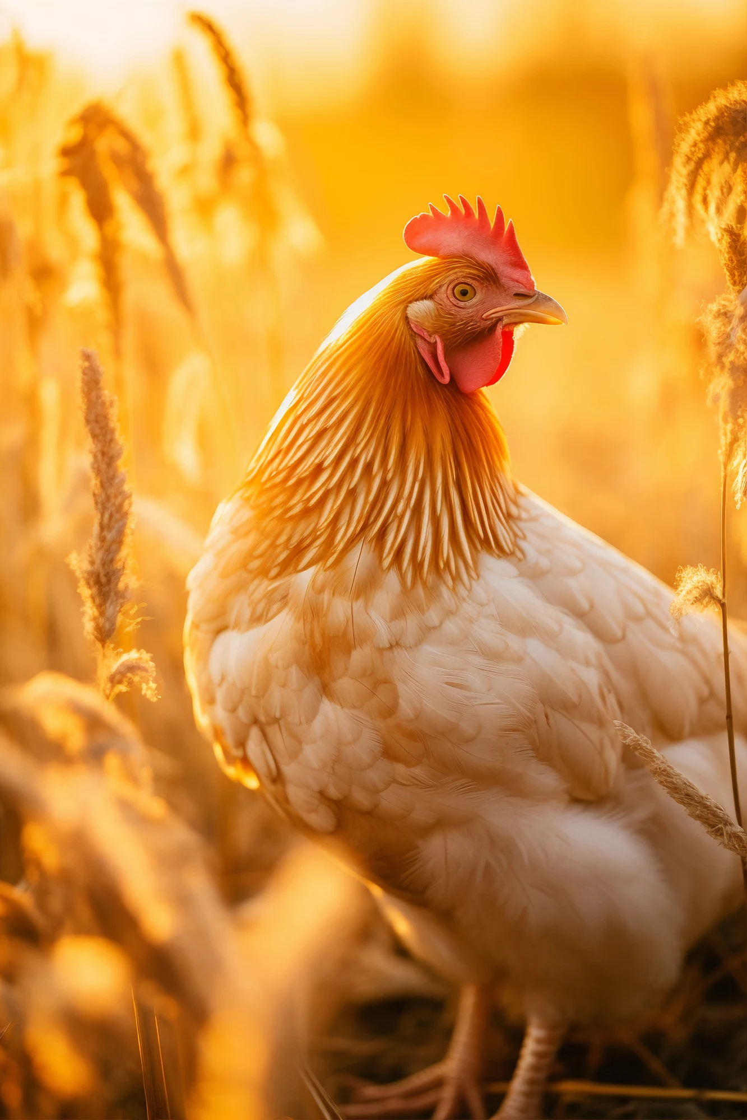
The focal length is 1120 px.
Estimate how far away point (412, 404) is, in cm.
53.3
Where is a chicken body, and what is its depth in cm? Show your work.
Pixel: (462, 682)
Endpoints: (301, 379), (644, 1011)
Size in pixels = √((644 − 301)² + (1011 − 379)²) = 719 px
Physical size ≈ 34.9 cm
Depth = focal length × physical size / size in pixels = 1120 × 34.9 / 719 = 54.4 cm
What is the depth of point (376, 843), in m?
0.540
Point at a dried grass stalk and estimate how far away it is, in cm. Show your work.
Pixel: (108, 541)
Endpoints: (94, 353), (121, 689)
Size in pixels = √((121 − 94)² + (689 − 353)²) = 337 px
Physical size ≈ 13.3 cm
Depth = focal length × physical size / size in pixels = 1120 × 13.3 / 337 = 44.2 cm
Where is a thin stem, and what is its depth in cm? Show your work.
Pixel: (724, 643)
Endpoints: (721, 471), (738, 824)
Size in pixels = √((738 − 721)² + (824 − 471)²) = 353 px
Physical size ≈ 14.7 cm
Depth = focal length × physical size / size in pixels = 1120 × 14.7 / 353 = 46.6 cm
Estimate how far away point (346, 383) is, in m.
0.536
